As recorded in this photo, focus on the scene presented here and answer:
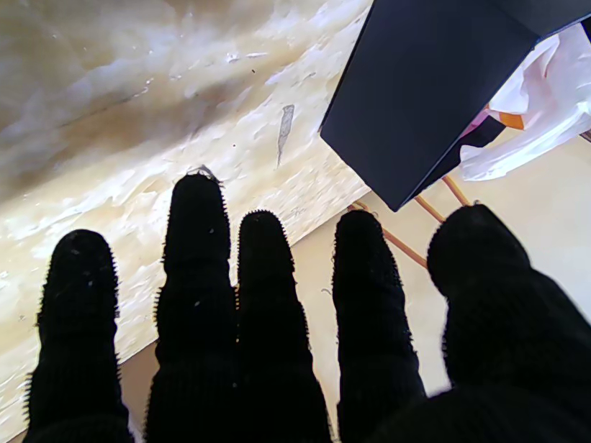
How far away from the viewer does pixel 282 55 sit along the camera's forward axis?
0.588 ft

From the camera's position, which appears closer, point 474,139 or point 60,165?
point 60,165

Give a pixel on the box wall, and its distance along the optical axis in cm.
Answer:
(437, 71), 18.0 cm

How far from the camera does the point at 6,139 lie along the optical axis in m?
0.124

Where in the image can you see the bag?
(553,92)

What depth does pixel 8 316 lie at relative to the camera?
20.5cm

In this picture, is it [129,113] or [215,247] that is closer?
[215,247]

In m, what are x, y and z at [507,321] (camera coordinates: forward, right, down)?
(0.064, 0.034, 0.016)

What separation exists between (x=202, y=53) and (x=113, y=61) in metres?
0.034

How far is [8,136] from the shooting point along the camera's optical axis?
0.123m

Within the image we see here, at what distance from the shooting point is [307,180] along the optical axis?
1.112 ft

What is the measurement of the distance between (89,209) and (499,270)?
16.8 centimetres

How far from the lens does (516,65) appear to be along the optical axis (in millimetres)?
151

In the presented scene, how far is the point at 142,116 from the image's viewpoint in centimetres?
15.4

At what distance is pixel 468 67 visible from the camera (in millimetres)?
167

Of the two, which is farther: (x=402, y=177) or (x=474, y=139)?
(x=474, y=139)

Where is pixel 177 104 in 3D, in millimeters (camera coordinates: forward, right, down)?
(161, -49, -48)

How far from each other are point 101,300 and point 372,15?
17.9cm

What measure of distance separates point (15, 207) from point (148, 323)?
24.1 centimetres
